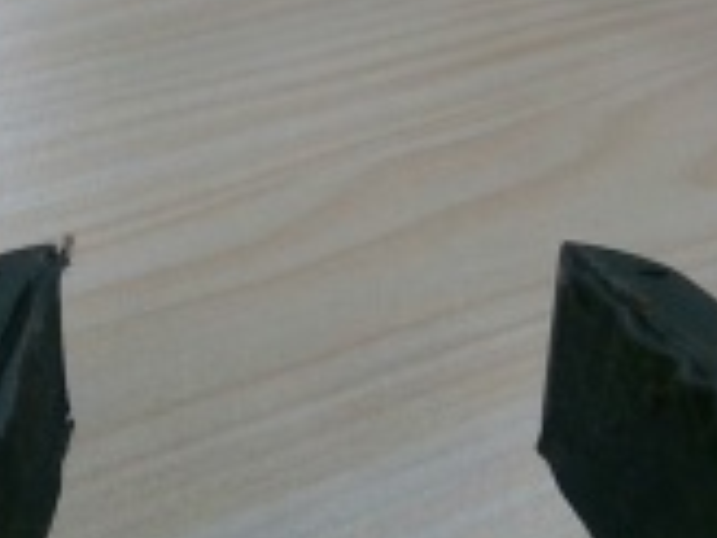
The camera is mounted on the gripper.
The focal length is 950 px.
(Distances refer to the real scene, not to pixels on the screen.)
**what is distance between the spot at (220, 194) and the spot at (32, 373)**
3.9 in

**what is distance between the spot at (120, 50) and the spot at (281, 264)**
2.9 in

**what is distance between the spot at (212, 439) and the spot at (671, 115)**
5.0 in

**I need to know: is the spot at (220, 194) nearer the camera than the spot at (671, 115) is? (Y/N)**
Y

